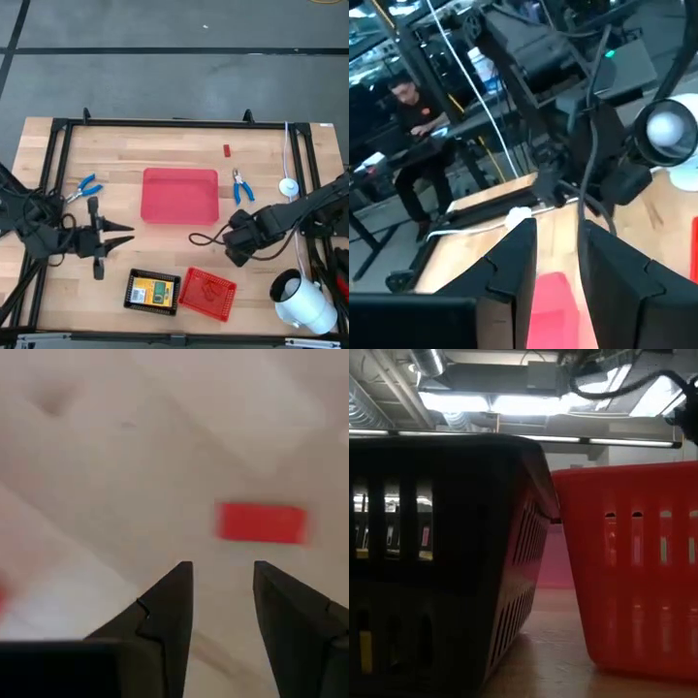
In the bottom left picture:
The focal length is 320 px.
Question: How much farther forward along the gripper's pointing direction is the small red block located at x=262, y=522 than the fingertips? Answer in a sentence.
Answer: In the pointing direction, the distance still to close between the jaws and the small red block located at x=262, y=522 is 6.9 cm.

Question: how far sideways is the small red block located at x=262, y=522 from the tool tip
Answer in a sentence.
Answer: With respect to the gripper tips, the lateral displacement of the small red block located at x=262, y=522 is 2.5 cm to the right.

